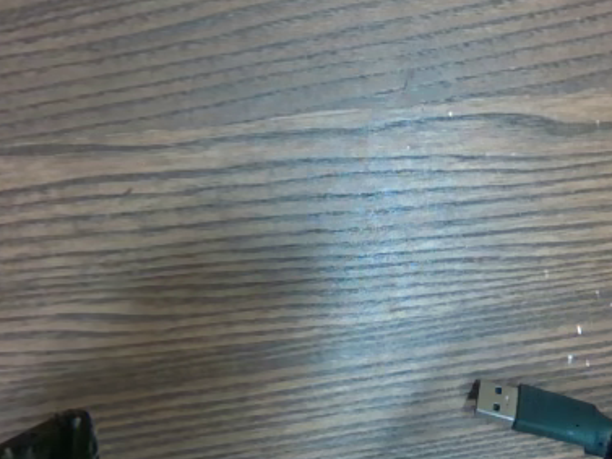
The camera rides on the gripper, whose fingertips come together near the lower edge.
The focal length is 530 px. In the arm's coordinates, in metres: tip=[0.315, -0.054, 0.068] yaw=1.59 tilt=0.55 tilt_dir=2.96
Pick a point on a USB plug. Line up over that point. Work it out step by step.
USB plug: at (523, 404)
Spot straight below the gripper: (327, 379)
Offset right in the image ≈ 0.062 m
Offset up in the image ≈ -0.007 m
Image right, in the arm's axes = (cos(yaw), sin(yaw)) = (cos(1.59), sin(1.59)) = (-0.019, 1.000)
Image up, in the arm's axes = (-sin(yaw), cos(yaw)) = (-1.000, -0.019)
Move = offset right × image right + offset up × image up = 0.062 × (-0.019, 1.000) + (-0.007) × (-1.000, -0.019) = (0.006, 0.062) m
Target = tip + move = (0.315, -0.054) + (0.006, 0.062) = (0.321, 0.008) m
Distance to move = √(0.006² + 0.062²) = 0.062 m
Already lined up (within 0.02 m)? 0.062 ≥ 0.02, so no
